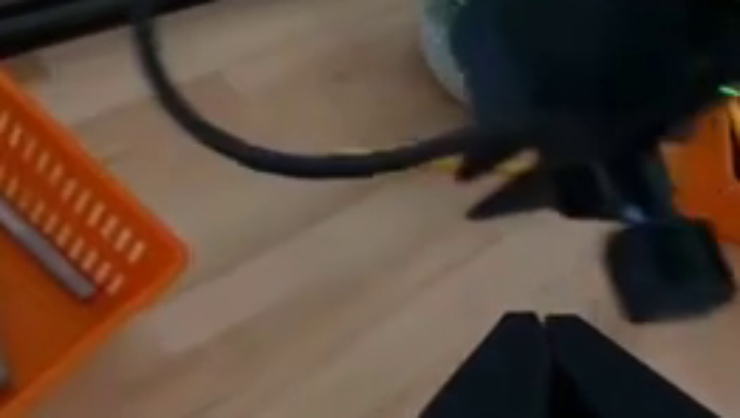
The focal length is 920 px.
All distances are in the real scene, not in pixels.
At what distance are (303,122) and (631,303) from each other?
22.0 cm

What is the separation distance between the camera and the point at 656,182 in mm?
335

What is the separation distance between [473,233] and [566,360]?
40.1 centimetres

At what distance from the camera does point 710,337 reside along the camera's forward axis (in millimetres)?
525

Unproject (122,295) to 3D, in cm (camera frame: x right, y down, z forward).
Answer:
(-9.5, 3.4, 37.0)

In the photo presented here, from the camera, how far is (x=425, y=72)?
1.743 feet

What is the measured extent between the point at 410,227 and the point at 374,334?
6.6cm

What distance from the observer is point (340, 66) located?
1.658ft

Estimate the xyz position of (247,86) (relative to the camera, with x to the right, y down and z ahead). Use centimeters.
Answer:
(-6.0, -6.2, 47.2)

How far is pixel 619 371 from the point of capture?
8.5 cm

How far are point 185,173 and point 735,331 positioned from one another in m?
0.337

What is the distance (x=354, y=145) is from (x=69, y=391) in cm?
19.0

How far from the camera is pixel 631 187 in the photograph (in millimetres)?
326

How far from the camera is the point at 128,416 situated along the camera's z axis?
1.209ft

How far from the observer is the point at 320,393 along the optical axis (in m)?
0.407

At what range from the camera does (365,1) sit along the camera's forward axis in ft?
1.768

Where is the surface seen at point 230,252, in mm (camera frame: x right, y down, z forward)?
(-61, 20, 422)

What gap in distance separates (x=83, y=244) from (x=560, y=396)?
31.5cm
